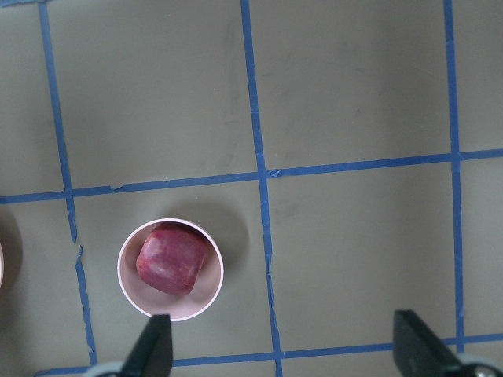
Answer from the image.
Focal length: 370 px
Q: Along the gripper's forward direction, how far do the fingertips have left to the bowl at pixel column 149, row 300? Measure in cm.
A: 26.3 cm in the pointing direction.
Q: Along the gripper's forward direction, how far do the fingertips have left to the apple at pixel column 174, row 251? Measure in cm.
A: 24.8 cm in the pointing direction.
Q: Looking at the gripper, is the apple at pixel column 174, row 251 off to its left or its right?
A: Left, judging by the image.
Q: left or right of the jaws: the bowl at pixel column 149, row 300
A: Pretty sure it's left.
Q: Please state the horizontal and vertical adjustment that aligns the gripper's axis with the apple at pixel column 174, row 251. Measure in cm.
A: Move the gripper 10.3 cm to the left and 3.9 cm down.
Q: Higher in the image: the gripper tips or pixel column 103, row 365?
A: The gripper tips are higher in the image.
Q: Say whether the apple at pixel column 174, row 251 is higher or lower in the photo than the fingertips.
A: In the photo, the apple at pixel column 174, row 251 appears higher than the fingertips.
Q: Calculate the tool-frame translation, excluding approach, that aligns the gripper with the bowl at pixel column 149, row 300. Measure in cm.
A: To line the gripper up with the bowl at pixel column 149, row 300 in its own frame, it should move 13.7 cm to the left and 10.2 cm down.
